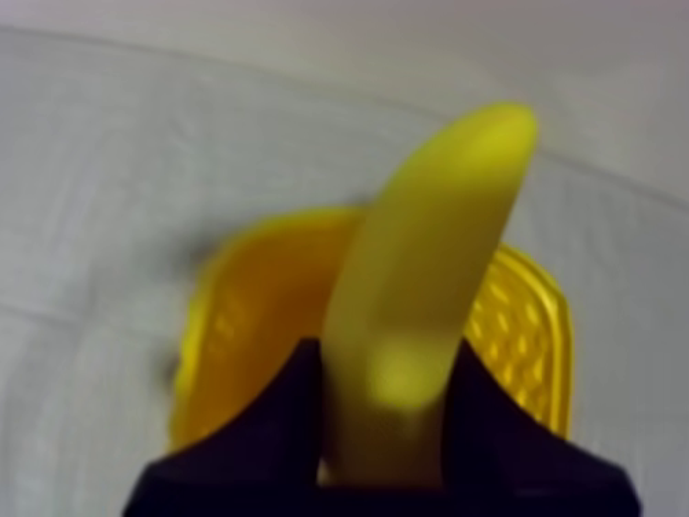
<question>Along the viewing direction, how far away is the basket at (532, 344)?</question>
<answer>~26.5 centimeters</answer>
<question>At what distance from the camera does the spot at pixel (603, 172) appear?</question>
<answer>~39.9 centimeters</answer>
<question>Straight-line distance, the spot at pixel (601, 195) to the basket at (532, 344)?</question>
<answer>~19.3 centimeters</answer>
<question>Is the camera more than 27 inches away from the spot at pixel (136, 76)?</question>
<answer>no</answer>
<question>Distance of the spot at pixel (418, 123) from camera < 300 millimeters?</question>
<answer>no</answer>
